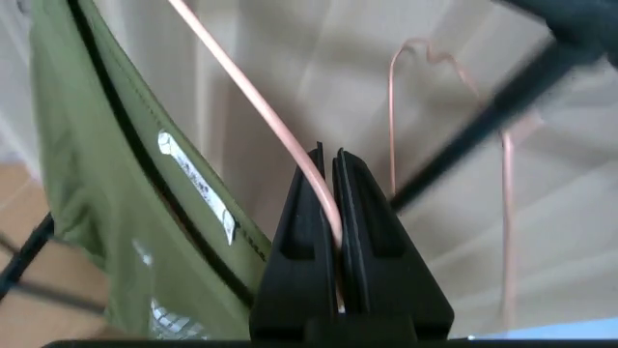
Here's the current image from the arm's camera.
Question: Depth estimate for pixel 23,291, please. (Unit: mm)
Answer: Around 857 mm.

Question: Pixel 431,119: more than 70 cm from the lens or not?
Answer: No.

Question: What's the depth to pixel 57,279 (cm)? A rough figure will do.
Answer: Around 88 cm.

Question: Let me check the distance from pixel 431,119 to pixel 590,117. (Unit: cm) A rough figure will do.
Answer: Around 19 cm.

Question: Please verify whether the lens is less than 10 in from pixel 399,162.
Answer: No.

